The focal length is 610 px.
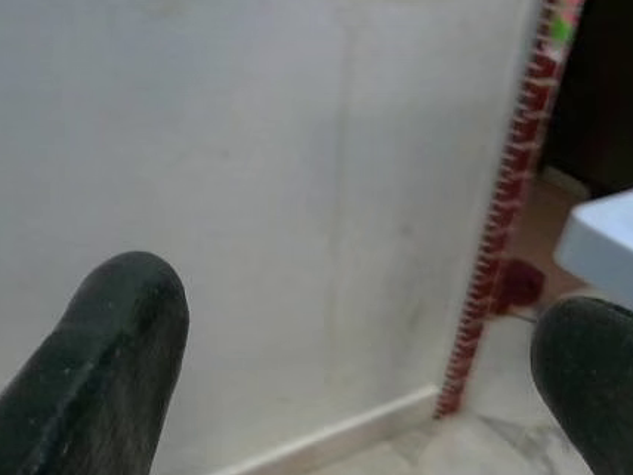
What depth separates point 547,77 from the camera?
884mm

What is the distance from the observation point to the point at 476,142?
994mm

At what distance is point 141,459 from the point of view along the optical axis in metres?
0.081

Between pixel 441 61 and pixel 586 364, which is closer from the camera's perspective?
pixel 586 364

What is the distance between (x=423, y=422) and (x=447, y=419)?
0.167 feet

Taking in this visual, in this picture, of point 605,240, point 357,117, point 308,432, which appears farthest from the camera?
point 308,432

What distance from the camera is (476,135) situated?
3.230 feet

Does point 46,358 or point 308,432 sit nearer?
point 46,358

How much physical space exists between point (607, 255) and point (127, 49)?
19.45 inches

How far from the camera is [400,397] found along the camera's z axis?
46.13 inches

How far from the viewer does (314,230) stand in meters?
0.864

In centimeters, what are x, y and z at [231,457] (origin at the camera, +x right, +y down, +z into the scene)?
(-13.6, 35.5, 95.3)

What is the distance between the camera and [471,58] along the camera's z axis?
2.987 feet

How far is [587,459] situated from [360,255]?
33.37 inches

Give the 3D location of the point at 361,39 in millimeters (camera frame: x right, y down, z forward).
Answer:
(58, -253, 790)

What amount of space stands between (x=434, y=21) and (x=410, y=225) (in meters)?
0.308

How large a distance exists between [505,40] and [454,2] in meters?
0.133

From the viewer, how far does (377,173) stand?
89.1cm

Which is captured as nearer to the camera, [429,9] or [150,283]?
[150,283]

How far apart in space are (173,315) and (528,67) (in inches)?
35.89

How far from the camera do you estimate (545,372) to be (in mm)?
103

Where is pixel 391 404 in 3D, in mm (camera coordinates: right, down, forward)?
(145, 324, 1148)

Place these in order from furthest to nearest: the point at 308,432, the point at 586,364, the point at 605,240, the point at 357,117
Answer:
the point at 308,432 > the point at 357,117 > the point at 605,240 > the point at 586,364
